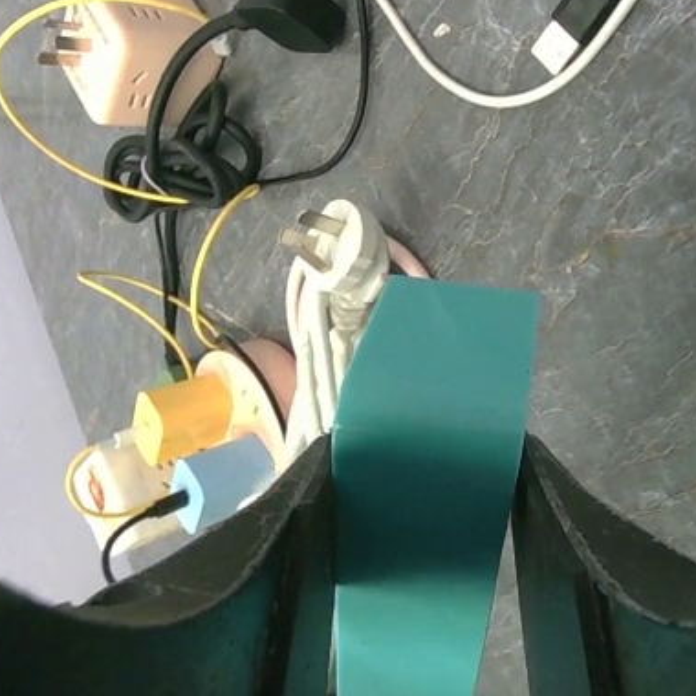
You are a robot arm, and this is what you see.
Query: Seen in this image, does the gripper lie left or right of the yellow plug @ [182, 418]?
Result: right
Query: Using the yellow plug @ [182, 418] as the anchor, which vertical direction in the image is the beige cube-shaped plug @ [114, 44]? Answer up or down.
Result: up
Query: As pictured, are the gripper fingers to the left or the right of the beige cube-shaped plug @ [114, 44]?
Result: right
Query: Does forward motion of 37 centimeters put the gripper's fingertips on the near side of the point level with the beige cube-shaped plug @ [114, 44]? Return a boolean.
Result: false
